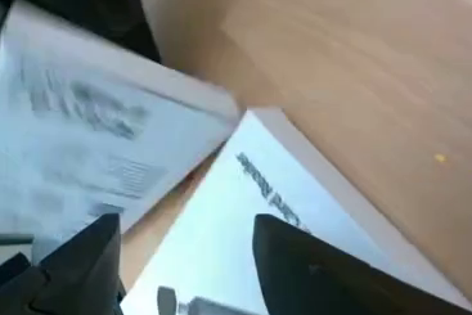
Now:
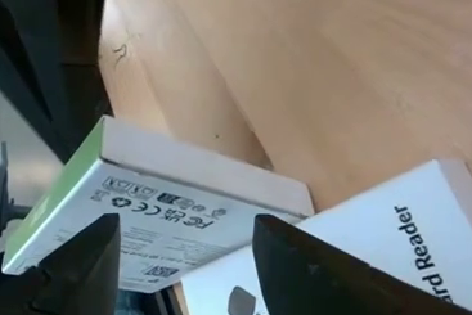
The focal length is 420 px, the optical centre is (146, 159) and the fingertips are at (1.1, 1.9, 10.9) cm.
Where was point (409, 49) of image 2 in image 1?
[296, 38]
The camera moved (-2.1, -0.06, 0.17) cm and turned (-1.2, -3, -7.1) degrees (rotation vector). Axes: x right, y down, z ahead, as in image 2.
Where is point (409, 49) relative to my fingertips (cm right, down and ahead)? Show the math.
Same point in image 1: (296, 38)
Lens distortion: small
With the camera's turn undone = (296, 38) rotated by (1.2, 3, 7.1) degrees = (337, 47)
Disparity in x = 337 − 409 = -72 px
Pixels from centre = 337 − 146 = 191 px
Depth = (focal length × move right − pixels from centre × move ahead) / disparity = (420 × (-2.1) − 191 × 0.17) / (-72) = (-882 − 32.47) / (-72) = -914.47 / (-72) = 12.7 cm
Right of the camera ≈ 8.1 cm
Down from the camera ≈ -3.4 cm
Offset = (right, down, depth) − fingertips = (8.1, -3.4, 12.7) − (1.1, 1.9, 10.9) = (7.0, -5.3, 1.8) cm
Would closing now pinch that exact spot? no
